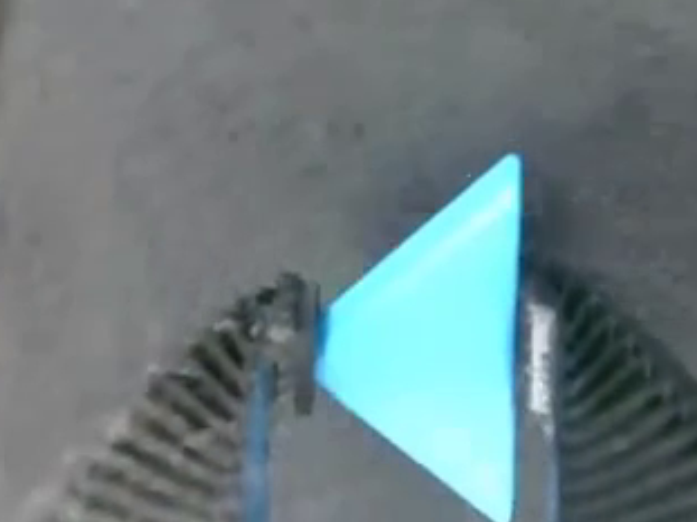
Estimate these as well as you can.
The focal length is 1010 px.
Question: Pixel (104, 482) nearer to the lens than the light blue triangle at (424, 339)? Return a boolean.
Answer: True

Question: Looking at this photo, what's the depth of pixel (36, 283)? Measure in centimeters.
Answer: 14.3 centimeters

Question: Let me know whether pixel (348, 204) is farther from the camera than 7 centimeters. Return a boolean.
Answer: True

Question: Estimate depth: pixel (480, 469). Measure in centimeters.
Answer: 13.2 centimeters

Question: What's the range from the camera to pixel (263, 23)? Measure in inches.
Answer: 4.8 inches

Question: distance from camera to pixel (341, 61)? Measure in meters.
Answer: 0.122 meters

